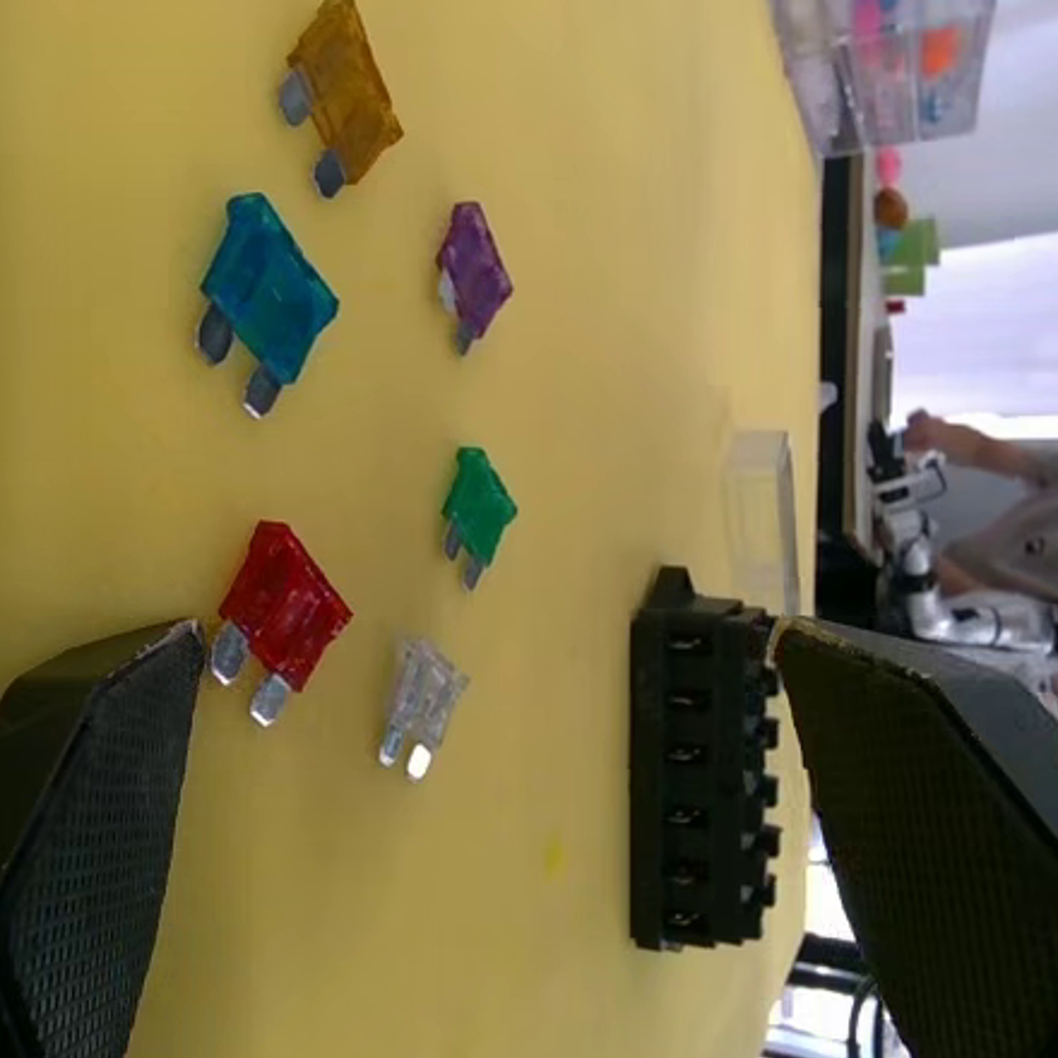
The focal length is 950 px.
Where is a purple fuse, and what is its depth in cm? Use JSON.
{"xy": [477, 287], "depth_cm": 15.8}
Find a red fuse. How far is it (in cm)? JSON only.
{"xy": [280, 611], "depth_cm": 11.2}
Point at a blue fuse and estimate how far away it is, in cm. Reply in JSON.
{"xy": [263, 287], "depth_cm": 10.8}
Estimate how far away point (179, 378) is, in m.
0.10
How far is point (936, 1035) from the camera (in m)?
0.07
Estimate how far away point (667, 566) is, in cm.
28.6
